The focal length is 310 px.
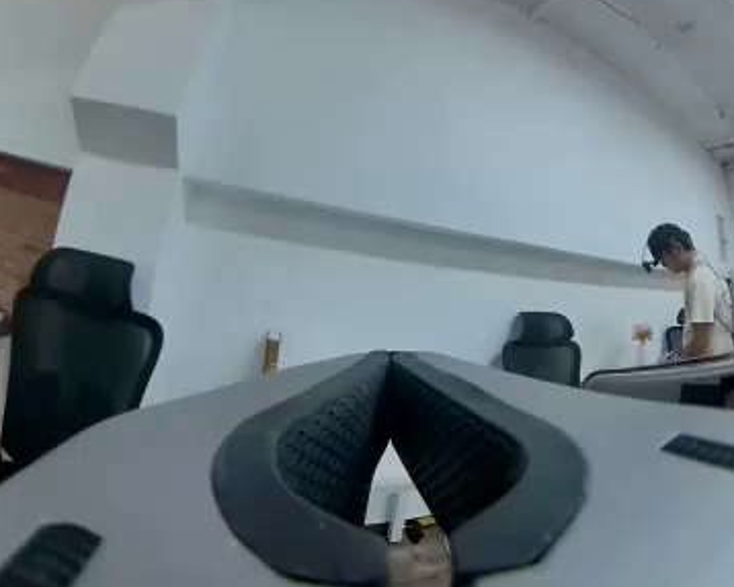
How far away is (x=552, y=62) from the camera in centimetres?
149.1

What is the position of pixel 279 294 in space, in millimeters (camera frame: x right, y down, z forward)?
(-341, 11, 1227)

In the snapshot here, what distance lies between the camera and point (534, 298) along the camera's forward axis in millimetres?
1621

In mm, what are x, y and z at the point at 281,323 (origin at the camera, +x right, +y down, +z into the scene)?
(-332, 123, 1239)

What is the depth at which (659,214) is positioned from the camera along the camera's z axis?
1912 millimetres

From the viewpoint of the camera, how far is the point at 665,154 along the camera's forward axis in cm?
202.7

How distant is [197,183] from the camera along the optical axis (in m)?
1.020

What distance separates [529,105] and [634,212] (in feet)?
3.959

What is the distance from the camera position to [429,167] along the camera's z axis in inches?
47.74

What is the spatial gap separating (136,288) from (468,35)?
6.476 feet

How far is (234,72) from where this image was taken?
937 millimetres

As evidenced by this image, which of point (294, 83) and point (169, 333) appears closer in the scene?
point (294, 83)

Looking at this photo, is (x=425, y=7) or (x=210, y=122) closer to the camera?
(x=210, y=122)

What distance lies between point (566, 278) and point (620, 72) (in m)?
2.112

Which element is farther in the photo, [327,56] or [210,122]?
[327,56]

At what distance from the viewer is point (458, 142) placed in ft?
4.119

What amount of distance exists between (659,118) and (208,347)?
413.8 centimetres
